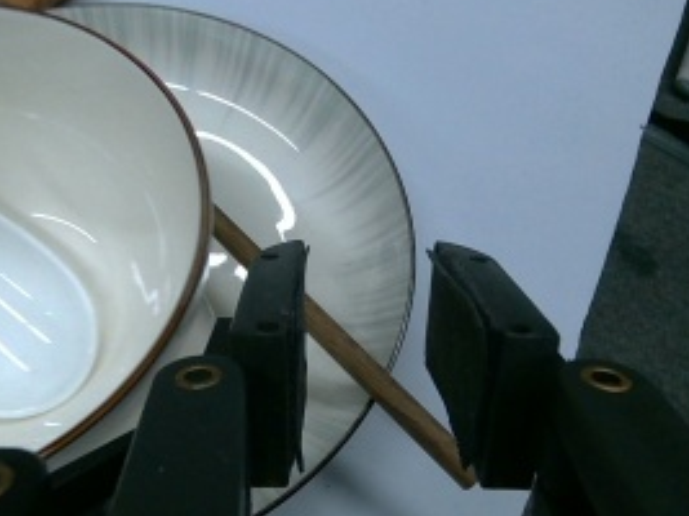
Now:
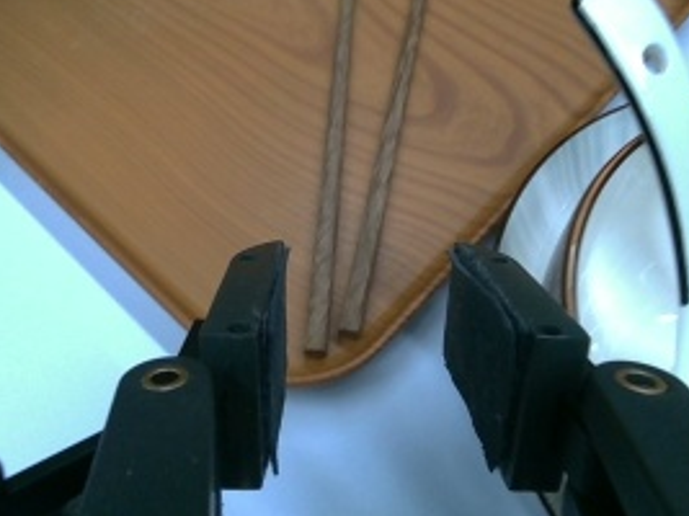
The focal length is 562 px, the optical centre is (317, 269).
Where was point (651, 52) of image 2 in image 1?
out of view
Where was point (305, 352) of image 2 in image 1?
out of view
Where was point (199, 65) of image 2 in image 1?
out of view
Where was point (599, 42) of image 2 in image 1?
out of view
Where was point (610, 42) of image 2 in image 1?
out of view
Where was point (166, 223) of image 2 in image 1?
out of view
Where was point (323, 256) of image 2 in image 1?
out of view
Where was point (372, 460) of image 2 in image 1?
out of view
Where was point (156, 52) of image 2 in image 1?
out of view
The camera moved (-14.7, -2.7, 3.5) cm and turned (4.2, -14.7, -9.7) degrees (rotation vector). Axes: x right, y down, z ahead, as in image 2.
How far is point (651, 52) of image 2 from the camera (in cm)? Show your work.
Match in image 1: out of view, so can't triangulate
Depth by eye ≈ 11.2 cm
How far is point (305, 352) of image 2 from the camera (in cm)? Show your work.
Match in image 1: out of view, so can't triangulate
Depth by eye ≈ 16.8 cm
